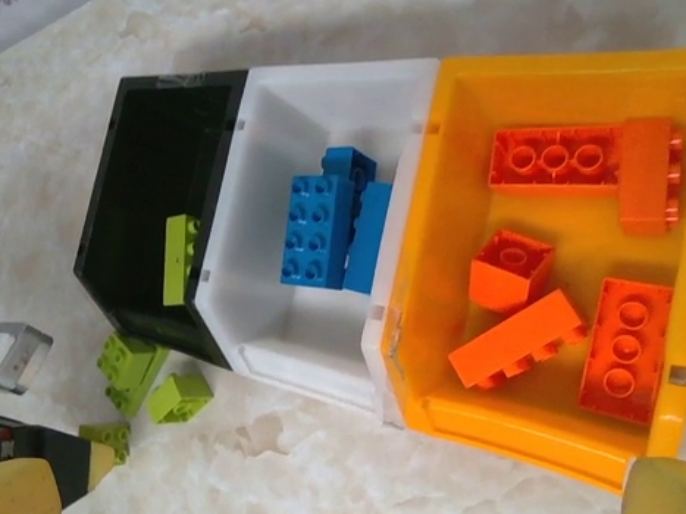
> Quick one: the white bin at (x=303, y=339) or the orange brick at (x=529, y=337), which is farther out from the camera?
The white bin.
> Estimate the actual length of the white bin at (x=303, y=339). [meters]
Around 0.183 meters.
> What's the depth to the orange-yellow bin at (x=532, y=420), in meters?
Around 0.259 meters.
